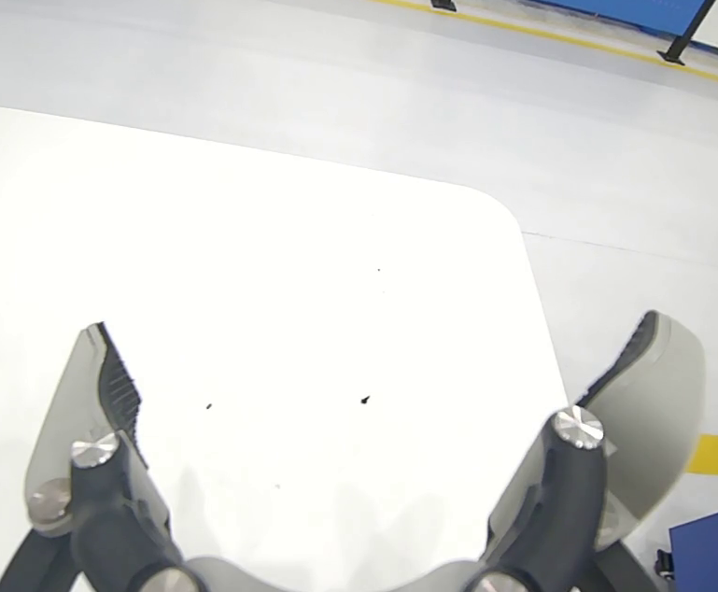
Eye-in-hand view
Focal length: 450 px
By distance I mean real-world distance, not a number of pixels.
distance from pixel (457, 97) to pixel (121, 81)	1267 millimeters
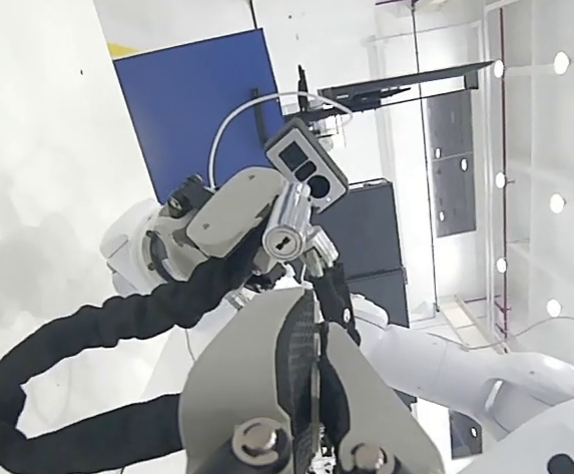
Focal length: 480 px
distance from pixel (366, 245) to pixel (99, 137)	3870 millimeters
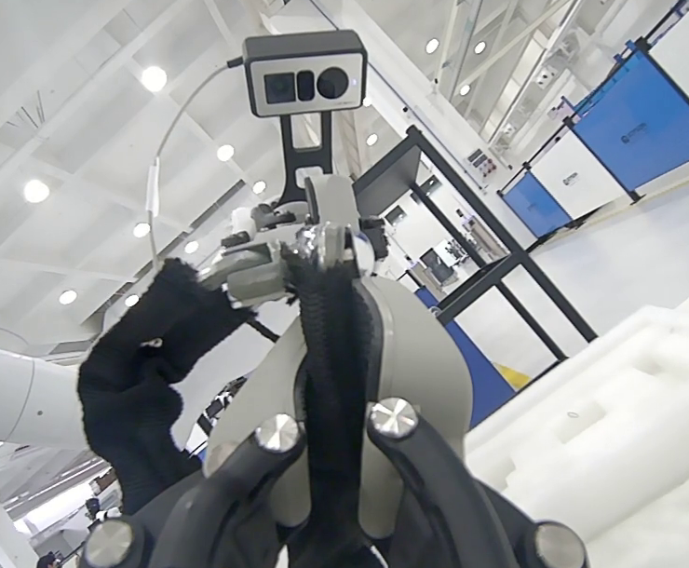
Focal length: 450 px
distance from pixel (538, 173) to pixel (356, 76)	4880 millimeters
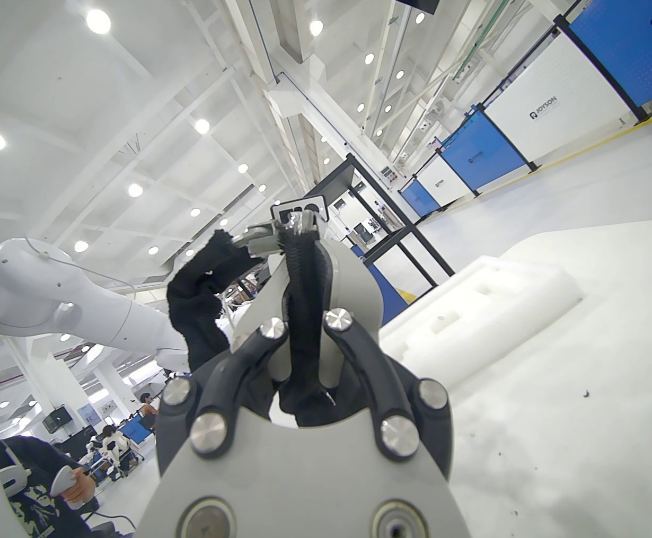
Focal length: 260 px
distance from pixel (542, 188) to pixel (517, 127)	930 millimeters
